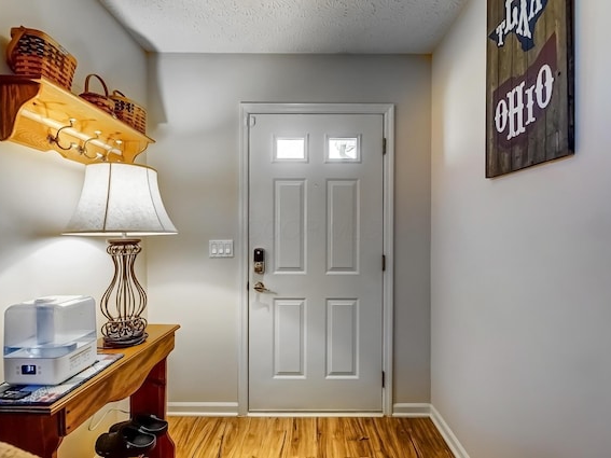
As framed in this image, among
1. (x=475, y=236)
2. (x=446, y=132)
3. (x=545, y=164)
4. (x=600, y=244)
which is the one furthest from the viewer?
(x=446, y=132)

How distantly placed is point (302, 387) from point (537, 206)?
1782mm

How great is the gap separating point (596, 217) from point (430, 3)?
142 centimetres

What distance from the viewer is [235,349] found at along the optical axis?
7.70ft

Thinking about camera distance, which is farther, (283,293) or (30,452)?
(283,293)

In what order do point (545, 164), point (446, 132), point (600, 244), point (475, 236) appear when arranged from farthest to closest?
point (446, 132) → point (475, 236) → point (545, 164) → point (600, 244)

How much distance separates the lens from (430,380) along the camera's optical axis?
2.31 meters

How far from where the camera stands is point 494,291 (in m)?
1.52

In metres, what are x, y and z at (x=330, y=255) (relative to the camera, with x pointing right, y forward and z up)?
(0.16, 2.33, -0.18)

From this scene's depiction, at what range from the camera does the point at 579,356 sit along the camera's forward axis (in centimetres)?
103

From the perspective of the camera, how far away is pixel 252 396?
7.67 ft

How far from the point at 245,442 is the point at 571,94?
2.23 metres

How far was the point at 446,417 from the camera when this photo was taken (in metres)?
2.06

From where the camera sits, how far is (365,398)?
232 cm

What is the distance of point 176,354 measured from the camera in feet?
7.72

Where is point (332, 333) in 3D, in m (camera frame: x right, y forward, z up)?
(0.18, 2.33, -0.69)

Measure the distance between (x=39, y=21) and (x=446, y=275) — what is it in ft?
7.45

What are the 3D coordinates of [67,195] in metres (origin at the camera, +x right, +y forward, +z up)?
(-1.06, 1.60, 0.15)

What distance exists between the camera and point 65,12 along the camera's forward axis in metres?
1.60

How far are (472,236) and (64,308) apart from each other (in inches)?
67.4

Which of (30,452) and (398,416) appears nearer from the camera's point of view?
(30,452)

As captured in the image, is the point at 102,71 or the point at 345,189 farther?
the point at 345,189

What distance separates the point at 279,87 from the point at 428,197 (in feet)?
3.98
